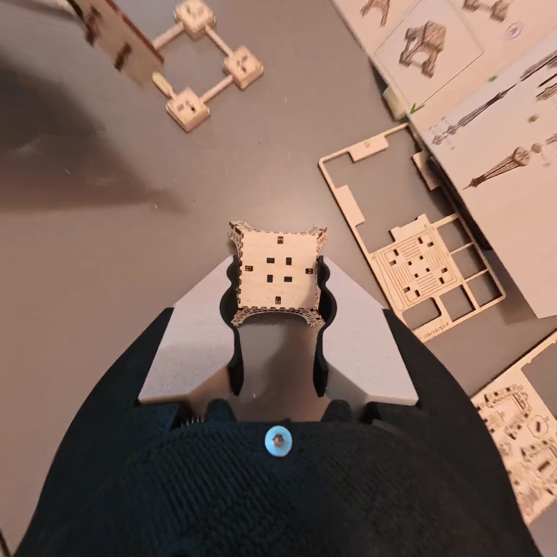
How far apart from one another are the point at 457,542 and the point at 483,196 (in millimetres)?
210

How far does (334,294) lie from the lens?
99mm

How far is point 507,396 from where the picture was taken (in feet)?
0.590

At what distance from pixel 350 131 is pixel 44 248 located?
0.256 m

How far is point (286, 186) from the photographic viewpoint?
19.0 centimetres

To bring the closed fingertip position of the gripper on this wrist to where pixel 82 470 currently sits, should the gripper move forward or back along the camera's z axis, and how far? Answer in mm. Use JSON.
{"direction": "back", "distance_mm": 104}

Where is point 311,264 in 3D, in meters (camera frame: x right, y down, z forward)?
(0.020, -0.009, 0.142)

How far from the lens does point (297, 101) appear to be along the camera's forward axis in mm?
198

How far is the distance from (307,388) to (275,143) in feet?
0.644

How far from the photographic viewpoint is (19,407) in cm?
16.0

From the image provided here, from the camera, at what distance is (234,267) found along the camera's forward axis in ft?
0.399

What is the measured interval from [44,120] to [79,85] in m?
0.039

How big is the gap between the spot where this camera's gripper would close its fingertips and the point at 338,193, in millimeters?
81

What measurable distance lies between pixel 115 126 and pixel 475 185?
280 millimetres

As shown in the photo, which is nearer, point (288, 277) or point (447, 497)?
point (447, 497)

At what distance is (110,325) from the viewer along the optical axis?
0.170 m

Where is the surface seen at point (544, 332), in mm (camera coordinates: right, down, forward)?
(217, 44, 190)

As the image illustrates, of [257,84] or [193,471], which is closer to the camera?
[193,471]

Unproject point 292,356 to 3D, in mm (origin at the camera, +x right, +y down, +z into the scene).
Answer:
(10, 59, 176)

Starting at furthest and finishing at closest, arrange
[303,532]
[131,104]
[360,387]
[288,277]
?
[131,104]
[288,277]
[360,387]
[303,532]

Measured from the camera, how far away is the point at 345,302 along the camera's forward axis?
0.095m

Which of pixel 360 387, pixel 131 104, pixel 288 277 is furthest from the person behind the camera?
pixel 131 104

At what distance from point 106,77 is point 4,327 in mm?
205

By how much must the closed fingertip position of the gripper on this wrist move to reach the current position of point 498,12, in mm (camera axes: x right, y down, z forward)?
(146, -163, 3)

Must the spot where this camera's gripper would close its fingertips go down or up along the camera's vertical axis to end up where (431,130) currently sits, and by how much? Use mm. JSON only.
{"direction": "up", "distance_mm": 105}

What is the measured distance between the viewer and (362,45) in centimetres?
20.5

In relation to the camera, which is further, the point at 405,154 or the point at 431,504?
the point at 405,154
